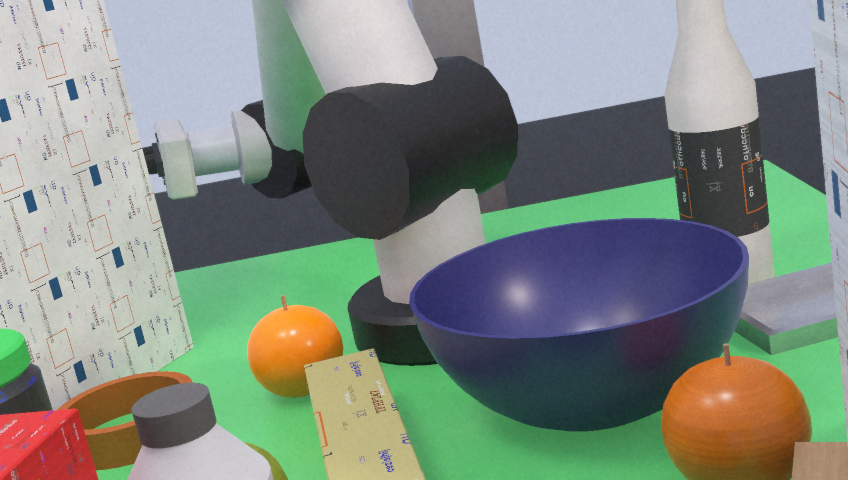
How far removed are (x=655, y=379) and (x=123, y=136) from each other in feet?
1.430

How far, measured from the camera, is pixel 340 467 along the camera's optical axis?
1.785 ft

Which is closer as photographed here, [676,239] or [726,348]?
[726,348]

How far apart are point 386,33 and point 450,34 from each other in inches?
62.38

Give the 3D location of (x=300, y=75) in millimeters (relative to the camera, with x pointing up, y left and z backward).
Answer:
(138, 103, -934)

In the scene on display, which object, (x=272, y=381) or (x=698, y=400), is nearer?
(x=698, y=400)

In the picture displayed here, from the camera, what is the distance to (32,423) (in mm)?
425

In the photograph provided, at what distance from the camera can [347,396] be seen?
626 mm

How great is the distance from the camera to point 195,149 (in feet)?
3.686

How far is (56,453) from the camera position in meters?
0.416

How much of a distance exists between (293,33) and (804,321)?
432 mm

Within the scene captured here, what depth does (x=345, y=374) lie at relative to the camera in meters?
0.657

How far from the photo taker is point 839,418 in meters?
0.575

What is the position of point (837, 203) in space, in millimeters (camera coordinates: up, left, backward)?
(13, -145, -390)

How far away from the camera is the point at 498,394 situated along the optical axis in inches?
22.79

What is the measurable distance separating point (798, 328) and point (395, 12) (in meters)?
0.324

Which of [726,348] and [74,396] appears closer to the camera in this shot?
[726,348]

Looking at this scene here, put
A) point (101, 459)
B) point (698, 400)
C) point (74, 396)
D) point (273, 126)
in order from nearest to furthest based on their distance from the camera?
point (698, 400)
point (101, 459)
point (74, 396)
point (273, 126)

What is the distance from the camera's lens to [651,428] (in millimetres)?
602

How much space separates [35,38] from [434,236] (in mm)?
293

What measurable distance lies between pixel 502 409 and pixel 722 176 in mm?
253

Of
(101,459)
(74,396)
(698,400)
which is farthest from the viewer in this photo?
(74,396)

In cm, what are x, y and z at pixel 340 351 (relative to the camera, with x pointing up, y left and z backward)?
(-7.2, 5.4, -72.4)
